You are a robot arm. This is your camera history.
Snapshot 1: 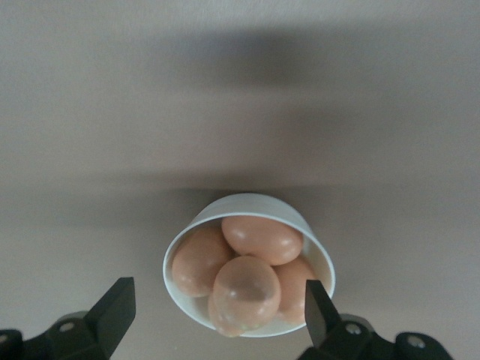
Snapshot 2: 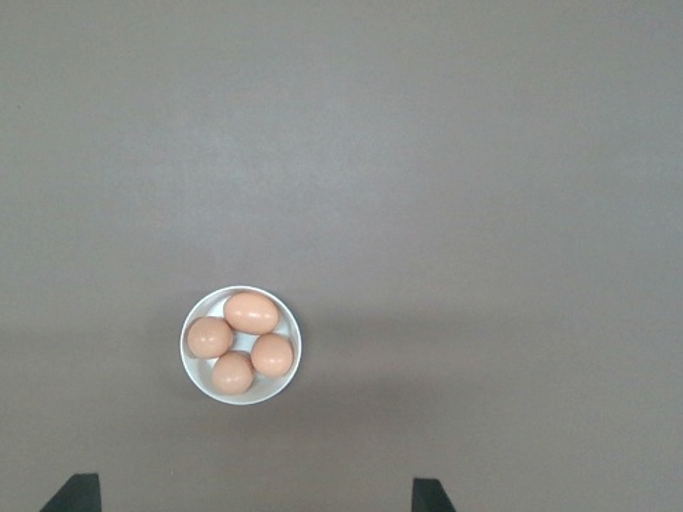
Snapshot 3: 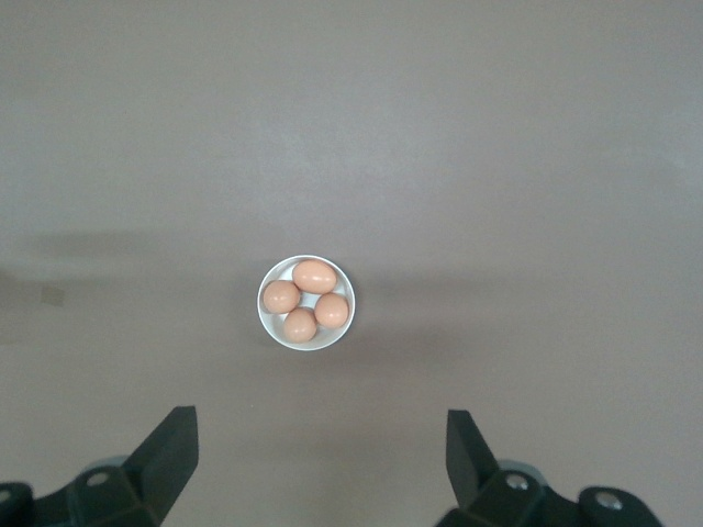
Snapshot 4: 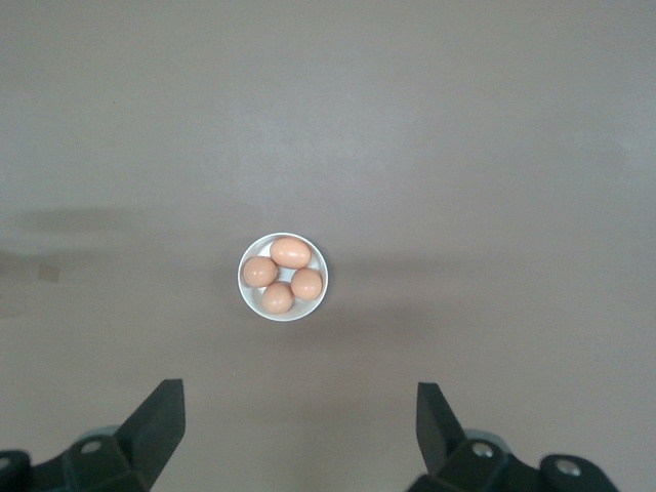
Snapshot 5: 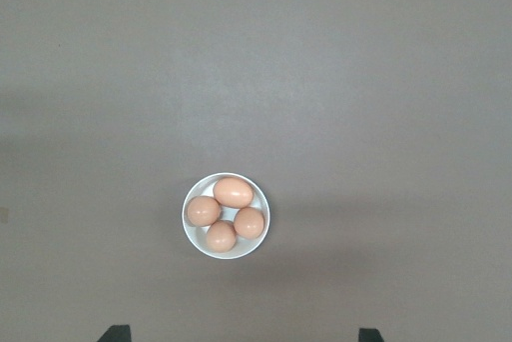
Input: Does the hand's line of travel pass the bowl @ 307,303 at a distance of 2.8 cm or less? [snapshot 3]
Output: No.
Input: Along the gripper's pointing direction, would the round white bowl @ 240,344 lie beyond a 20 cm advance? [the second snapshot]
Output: Yes.
